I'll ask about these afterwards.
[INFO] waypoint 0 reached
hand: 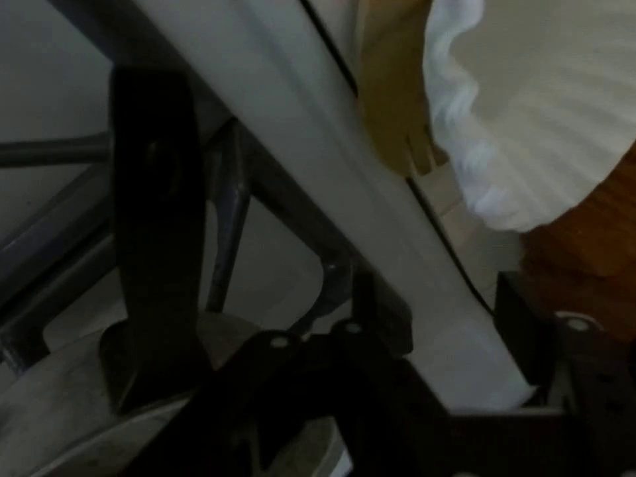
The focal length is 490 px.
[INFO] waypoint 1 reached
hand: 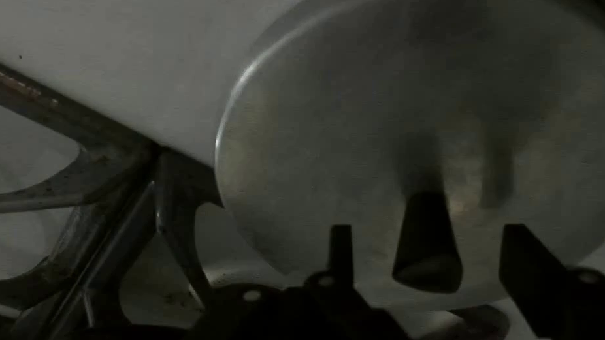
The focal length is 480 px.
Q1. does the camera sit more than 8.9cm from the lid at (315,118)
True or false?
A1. True.

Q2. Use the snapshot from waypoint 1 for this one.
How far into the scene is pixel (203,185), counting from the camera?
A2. 21cm.

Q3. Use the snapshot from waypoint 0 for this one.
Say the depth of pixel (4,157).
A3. 15cm.

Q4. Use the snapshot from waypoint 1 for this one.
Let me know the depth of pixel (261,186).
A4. 18cm.

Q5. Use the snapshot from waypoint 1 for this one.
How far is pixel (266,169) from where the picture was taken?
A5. 17cm.

